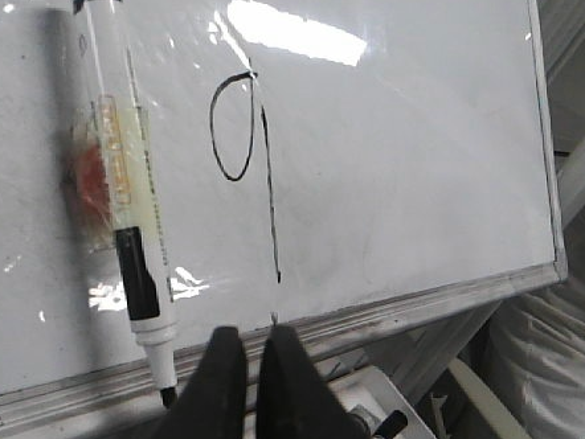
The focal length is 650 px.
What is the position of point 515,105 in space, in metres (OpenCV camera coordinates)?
(0.187, -0.096, 0.558)

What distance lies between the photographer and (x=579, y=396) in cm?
83.4

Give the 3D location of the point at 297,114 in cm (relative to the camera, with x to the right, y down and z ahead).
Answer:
(0.2, -4.9, 30.3)

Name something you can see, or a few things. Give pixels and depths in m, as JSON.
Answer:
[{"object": "white tray", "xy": [396, 419], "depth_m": 0.563}]

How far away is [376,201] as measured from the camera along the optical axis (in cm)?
35.0

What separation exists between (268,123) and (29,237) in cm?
12.5

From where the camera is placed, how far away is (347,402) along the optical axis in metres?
0.570

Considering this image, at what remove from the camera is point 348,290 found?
0.321m

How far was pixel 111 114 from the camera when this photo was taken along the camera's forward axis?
195 mm

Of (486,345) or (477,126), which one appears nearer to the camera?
(477,126)

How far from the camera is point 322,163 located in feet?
1.028

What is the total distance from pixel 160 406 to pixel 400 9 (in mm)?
284

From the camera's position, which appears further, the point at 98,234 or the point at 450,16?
the point at 450,16

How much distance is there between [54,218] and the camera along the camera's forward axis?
19.5 cm

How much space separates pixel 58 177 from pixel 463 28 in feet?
1.190

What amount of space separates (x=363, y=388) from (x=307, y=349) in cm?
33.0

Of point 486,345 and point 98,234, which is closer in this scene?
point 98,234

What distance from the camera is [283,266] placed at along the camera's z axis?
0.927 feet
